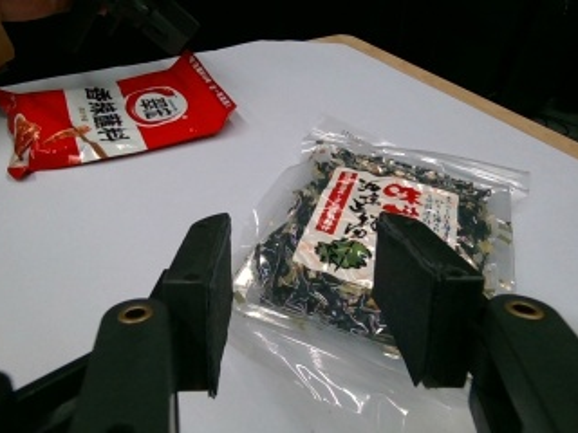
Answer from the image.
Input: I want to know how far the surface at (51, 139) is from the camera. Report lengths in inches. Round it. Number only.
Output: 14
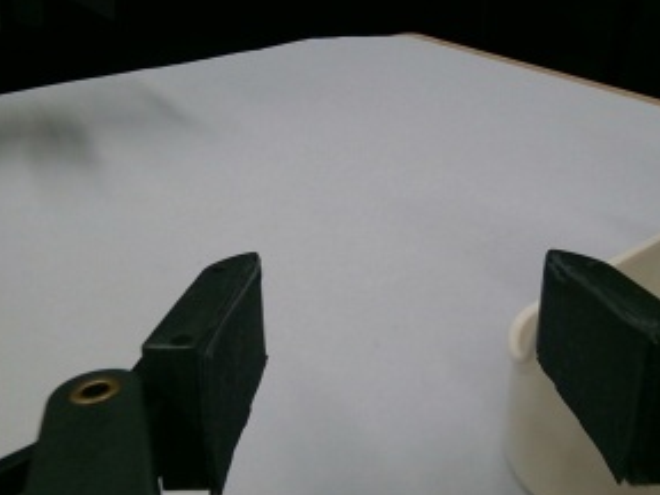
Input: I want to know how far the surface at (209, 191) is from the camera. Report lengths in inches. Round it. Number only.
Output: 13
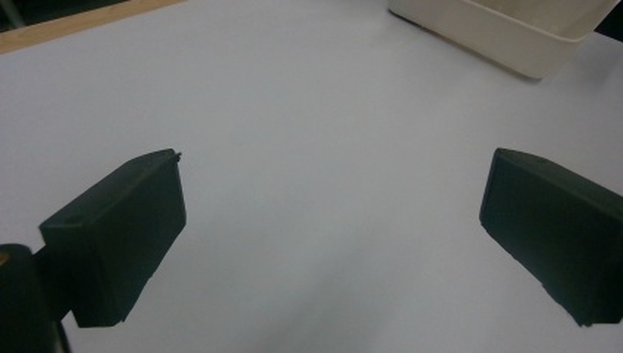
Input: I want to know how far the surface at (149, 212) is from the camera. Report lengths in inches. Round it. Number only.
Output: 3
